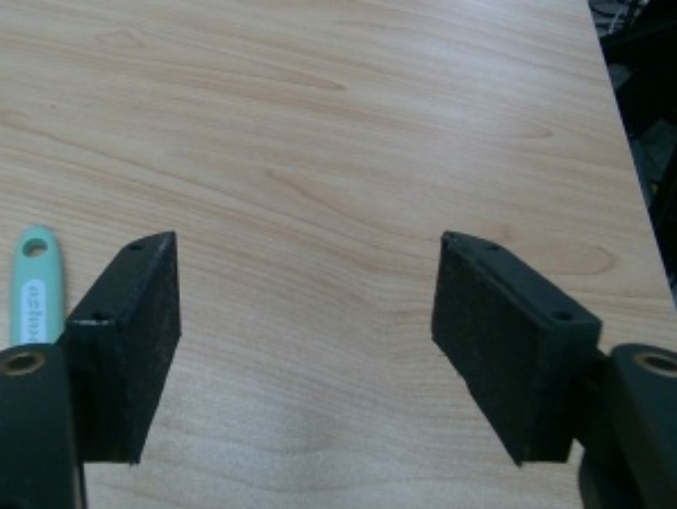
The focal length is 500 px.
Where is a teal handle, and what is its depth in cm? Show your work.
Pixel: (39, 271)
Endpoints: (12, 285), (62, 285)
Apparent size = 62 − 12 = 50 px
Actual size ≈ 1.5 cm
Depth = focal length × actual size / apparent size = 500 × 1.5 / 50 = 15.0 cm
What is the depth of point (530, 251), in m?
0.192
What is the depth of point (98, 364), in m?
0.068
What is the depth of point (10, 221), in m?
0.169
